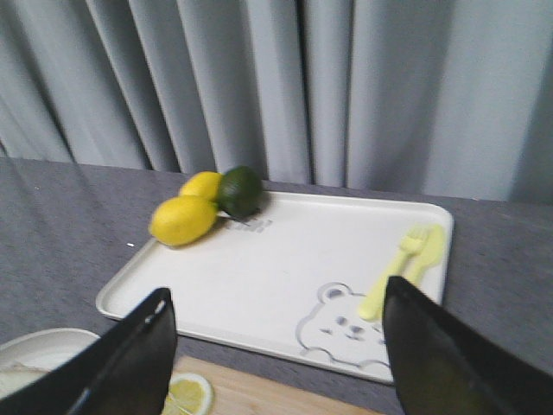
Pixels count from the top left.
Q1. Camera-to-cutting board at <243, 393> range? Round it.
A1. Approx. 36 centimetres

Q2. Which way is the lemon slice at <191, 391> from the fingertips, left or right, and how far? Round it.
A2. Left 7 centimetres

Q3. Where is the cutting board at <243, 393> left-right relative to the gripper fingers, and how far? Round it.
A3. Left 3 centimetres

Q4. How far across, left or right, is the tray at <252, 287> from the jaws? Round it.
A4. Left 3 centimetres

Q5. In the direction the gripper is pointing, how far off is the tray at <252, 287>? Round it.
A5. Approx. 32 centimetres

Q6. How far must I push the gripper forward so the fingertips line up with the lemon slice at <191, 391>? Round it.
A6. Approx. 19 centimetres

